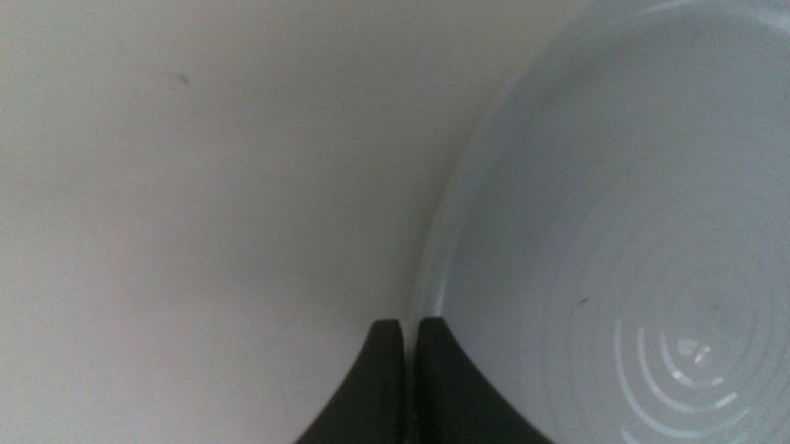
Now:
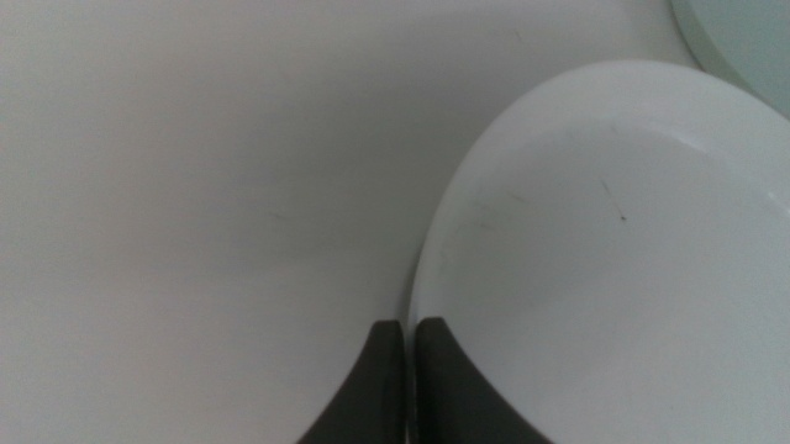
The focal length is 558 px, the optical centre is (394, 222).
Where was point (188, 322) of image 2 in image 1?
[66, 281]
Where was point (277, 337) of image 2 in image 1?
[220, 293]
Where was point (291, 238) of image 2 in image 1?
[230, 125]
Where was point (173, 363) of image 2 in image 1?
[52, 347]
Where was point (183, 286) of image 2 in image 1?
[46, 221]
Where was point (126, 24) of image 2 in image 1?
out of view
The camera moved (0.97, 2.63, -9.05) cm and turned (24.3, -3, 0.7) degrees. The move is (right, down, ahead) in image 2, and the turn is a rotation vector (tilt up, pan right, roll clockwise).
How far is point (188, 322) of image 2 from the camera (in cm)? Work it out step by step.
Same point in image 1: (66, 281)
Lens distortion: small
With the camera's turn undone = (66, 281) rotated by (-24.3, 3, -0.7) degrees = (61, 547)
Parallax in y = 547 − 322 = 225 px
Pixels from centre = 547 − 222 = 325 px
Depth = (focal length × move down − pixels from centre × move ahead) / parallax = (558 × 2.63 − 325 × (-9.05)) / 225 = (1467.54 − (-2941.25)) / 225 = 4408.79 / 225 = 19.6 cm
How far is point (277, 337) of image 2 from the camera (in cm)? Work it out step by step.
Same point in image 1: (220, 293)
Lens distortion: small
With the camera's turn undone = (220, 293) rotated by (-24.3, 3, -0.7) degrees = (229, 563)
Parallax in y = 563 − 337 = 226 px
Pixels from centre = 563 − 222 = 341 px
Depth = (focal length × move down − pixels from centre × move ahead) / parallax = (558 × 2.63 − 341 × (-9.05)) / 226 = (1467.54 − (-3086.05)) / 226 = 4553.59 / 226 = 20.1 cm
